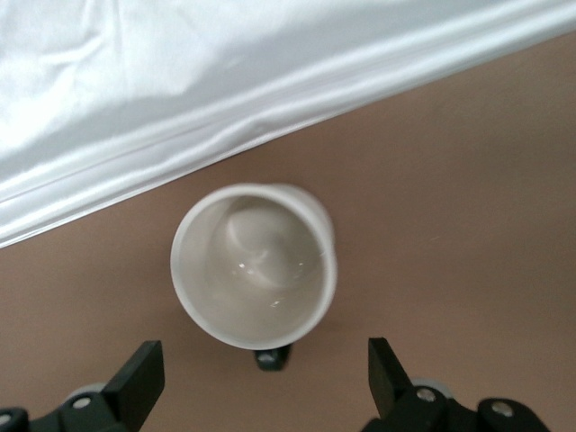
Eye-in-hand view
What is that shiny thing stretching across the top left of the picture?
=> It is a smooth, white sheet of material with a few folds and creases.
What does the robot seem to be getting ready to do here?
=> Pick up the cup
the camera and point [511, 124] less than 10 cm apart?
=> no
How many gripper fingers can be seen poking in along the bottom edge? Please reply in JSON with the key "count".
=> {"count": 2}
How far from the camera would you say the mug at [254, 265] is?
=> The range from the camera to the mug at [254, 265] is 27.9 cm.
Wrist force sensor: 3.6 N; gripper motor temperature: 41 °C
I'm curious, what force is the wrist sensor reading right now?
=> 3.6 N
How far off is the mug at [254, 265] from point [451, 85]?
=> Measured in 3D, the distance from point [451, 85] to the mug at [254, 265] is 19.6 cm.
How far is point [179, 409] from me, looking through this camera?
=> The estimated depth of point [179, 409] from the camera is 31.4 cm.
